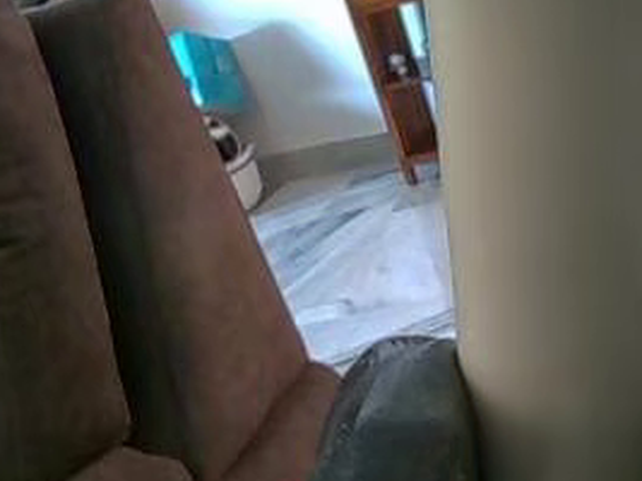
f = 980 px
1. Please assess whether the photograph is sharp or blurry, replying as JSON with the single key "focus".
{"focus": "blurry"}
2. I want the one farther from the camera, point (99, 167) or point (479, 85).
point (99, 167)
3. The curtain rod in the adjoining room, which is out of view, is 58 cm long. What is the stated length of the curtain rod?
The curtain rod is stated to be 58 cm long.
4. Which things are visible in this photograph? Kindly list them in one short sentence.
The photograph shows brown upholstered cushions, a turquoise object, a white container, a wooden piece of furniture, a marbled floor, a pale wall and a dark object in the foreground.
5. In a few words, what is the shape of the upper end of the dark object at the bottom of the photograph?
Broad and rounded.
6. Let me know the depth of the point @ (566, 181). Report lengths in mm.
72 mm
7. Point (260, 436) farther than point (573, 75) by, in mm?
778 mm
